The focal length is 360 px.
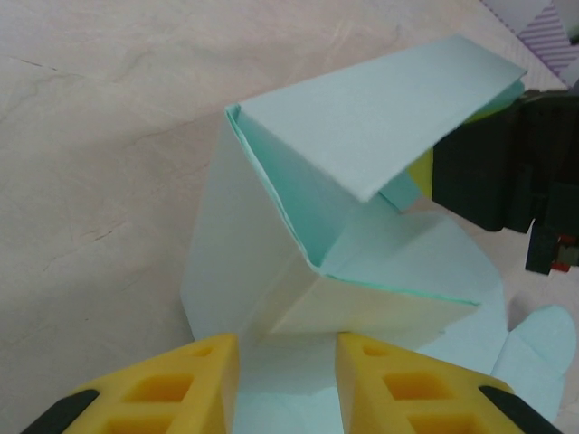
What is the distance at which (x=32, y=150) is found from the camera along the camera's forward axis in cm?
17.3

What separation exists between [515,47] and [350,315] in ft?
1.835

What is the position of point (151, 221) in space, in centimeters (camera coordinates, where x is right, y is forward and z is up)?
(-6.6, 17.7, -0.1)

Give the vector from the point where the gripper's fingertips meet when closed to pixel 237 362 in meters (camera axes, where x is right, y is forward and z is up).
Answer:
(-0.013, -0.003, -0.001)

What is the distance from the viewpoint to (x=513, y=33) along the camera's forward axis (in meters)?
0.506

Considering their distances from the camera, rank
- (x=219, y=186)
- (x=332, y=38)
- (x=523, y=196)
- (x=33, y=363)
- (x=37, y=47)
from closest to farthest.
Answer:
(x=219, y=186) → (x=33, y=363) → (x=523, y=196) → (x=37, y=47) → (x=332, y=38)

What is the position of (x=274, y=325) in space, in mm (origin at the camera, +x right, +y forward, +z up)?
(-2, 85, -26)

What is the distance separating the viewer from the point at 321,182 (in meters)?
0.070

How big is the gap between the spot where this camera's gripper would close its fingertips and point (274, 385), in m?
0.048

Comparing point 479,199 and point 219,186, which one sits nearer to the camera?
point 219,186

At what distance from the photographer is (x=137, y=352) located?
147 mm

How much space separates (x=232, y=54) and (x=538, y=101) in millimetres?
199

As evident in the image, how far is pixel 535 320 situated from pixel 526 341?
0.066 ft

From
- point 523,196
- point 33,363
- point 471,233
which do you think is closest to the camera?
point 33,363

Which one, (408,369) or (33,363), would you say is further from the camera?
(33,363)

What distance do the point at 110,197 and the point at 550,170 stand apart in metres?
0.201

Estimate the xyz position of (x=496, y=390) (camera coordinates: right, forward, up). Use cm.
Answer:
(3.7, 6.2, -3.0)

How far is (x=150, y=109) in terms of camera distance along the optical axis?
210 mm

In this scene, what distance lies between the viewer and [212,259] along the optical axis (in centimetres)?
11.1

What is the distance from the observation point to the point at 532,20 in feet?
1.756

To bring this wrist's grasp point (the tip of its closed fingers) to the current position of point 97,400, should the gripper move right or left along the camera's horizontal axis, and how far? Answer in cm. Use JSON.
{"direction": "left", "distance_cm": 3.3}

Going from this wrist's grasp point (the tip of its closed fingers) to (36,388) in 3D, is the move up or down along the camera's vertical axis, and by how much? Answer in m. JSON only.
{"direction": "down", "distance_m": 0.028}

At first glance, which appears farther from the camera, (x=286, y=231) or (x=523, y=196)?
(x=523, y=196)

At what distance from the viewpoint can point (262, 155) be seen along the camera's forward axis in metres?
0.080

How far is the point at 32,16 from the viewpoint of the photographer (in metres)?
0.213

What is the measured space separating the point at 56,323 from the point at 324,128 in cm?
13.4

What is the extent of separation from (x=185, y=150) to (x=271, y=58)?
0.400 ft
